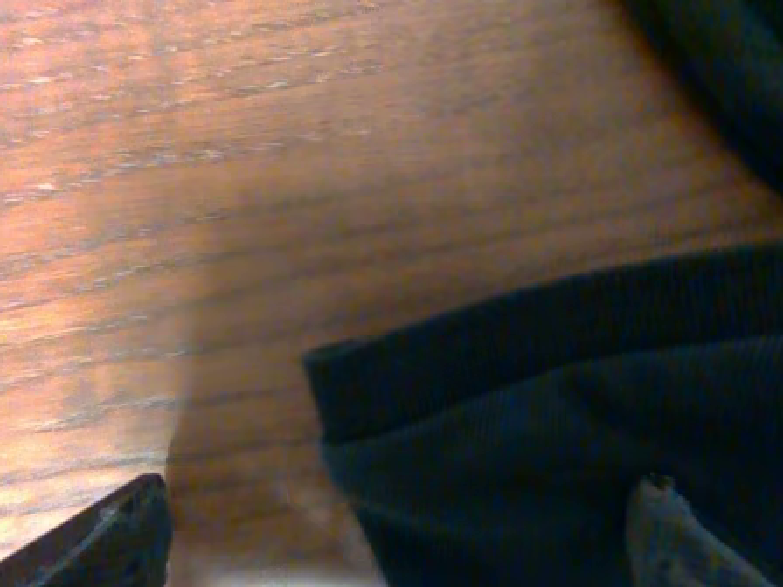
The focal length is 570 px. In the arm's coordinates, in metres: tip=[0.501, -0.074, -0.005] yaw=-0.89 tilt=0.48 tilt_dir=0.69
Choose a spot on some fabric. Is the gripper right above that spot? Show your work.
Fabric: at (741, 369)
Where the gripper would land: (391, 520)
Error right in the image ~ 0.056 m
Error up in the image ~ 0.026 m
Image right, in the arm's axes = (cos(yaw), sin(yaw)) = (cos(-0.89), sin(-0.89)) = (0.629, -0.777)
Image up, in the arm's axes = (-sin(yaw), cos(yaw)) = (0.777, 0.629)
Move = error right * image right + error up * image up = 0.056 * (0.629, -0.777) + 0.026 * (0.777, 0.629) = (0.055, -0.027) m
New position = tip + move = (0.501, -0.074) + (0.055, -0.027) = (0.556, -0.101) m
Length of the move = sqrt(0.055**2 + (-0.027)**2) = 0.061 m
Lined up (within 0.02 m)? 0.061 >= 0.02, so no
